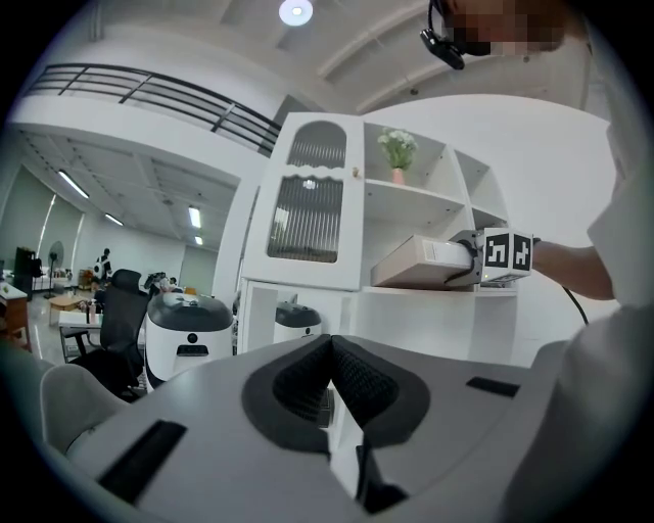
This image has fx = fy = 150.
Depth comparison of the surface at <233, 154> and the surface at <441, 162>: the farther is the surface at <233, 154>.
When the surface at <314, 259> and the surface at <234, 179> are compared by camera distance, the farther is the surface at <234, 179>.
A straight line from the surface at <441, 162> to the surface at <306, 193> would be 64.0 centimetres long.
Of the pair the surface at <306, 193> and the surface at <460, 241>, the one farther out is the surface at <306, 193>.
Straight-line distance, the surface at <314, 259> to the surface at <318, 266>: 2.0 centimetres.
